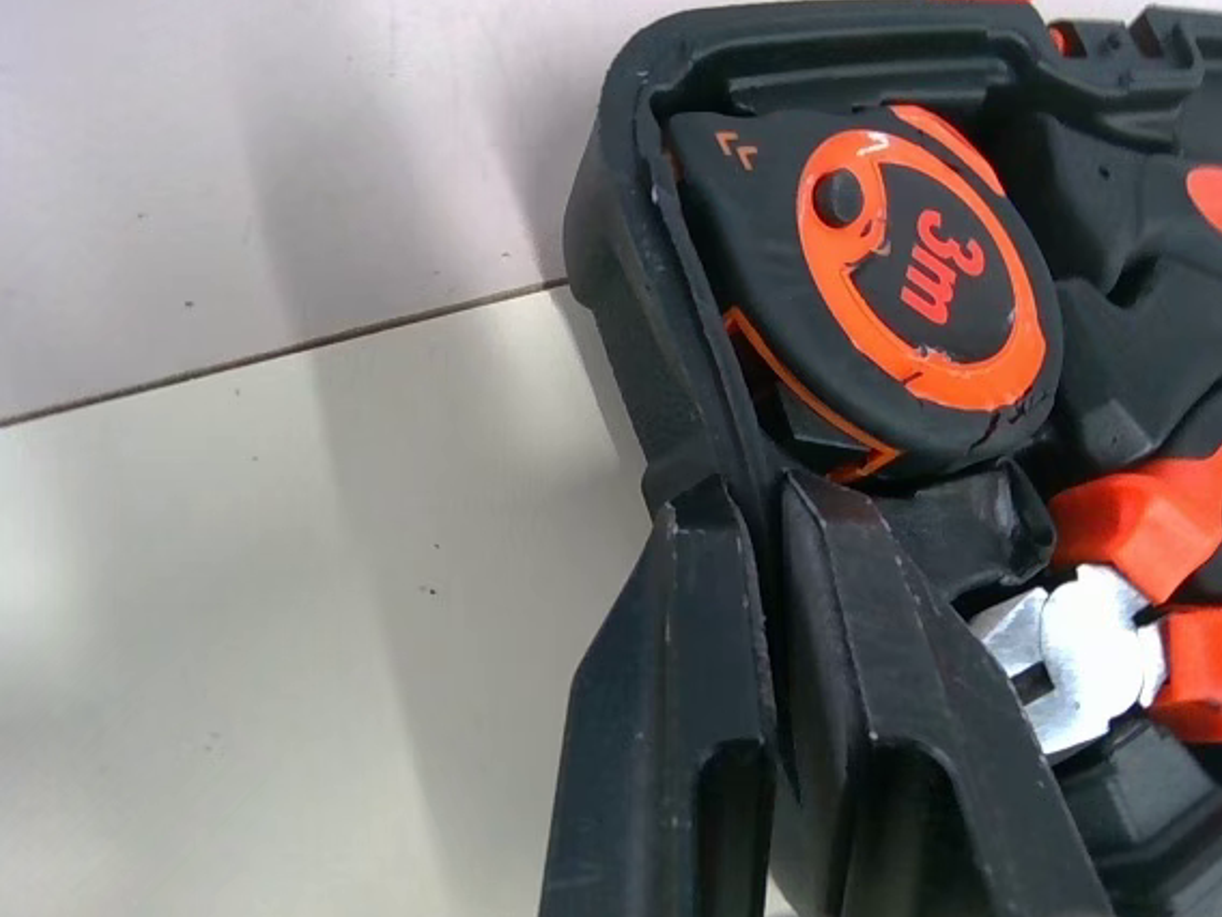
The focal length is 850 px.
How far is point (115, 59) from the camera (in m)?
0.123
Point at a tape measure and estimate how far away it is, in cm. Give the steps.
Position in the image: (883, 278)
Edge pixels: (823, 115), (942, 472)
Size in pixels = sqrt((942 - 823)**2 + (472 - 115)**2) = 376 px
Physical size ~ 5.3 cm
Distance from the camera = focal length * physical size / size in pixels = 850 * 5.3 / 376 = 12.0 cm
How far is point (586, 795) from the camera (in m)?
0.059
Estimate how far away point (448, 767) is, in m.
0.114
